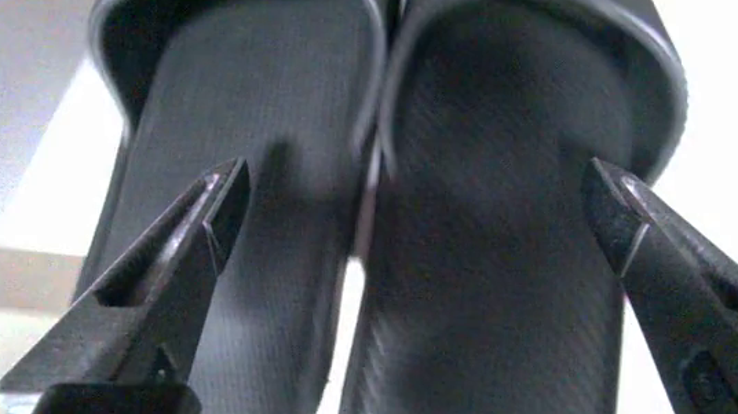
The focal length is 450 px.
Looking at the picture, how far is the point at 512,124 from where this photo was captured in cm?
13.1

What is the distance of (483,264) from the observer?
0.405ft

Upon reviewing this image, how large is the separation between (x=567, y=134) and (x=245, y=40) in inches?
4.29

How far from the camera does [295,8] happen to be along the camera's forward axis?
0.152m

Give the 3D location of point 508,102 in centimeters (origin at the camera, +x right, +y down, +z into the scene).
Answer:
(4.2, -3.1, 13.2)

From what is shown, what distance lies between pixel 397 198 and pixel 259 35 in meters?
0.075

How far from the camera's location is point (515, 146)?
0.427ft

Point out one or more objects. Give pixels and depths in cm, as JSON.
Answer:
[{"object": "black slippers", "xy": [514, 224], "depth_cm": 12.5}]

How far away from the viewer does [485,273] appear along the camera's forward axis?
12.3cm

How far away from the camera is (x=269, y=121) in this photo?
0.141 metres

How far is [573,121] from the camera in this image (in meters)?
0.131

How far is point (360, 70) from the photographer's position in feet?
0.464

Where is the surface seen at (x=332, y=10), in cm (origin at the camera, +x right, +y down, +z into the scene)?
(-1.2, -6.6, 14.9)
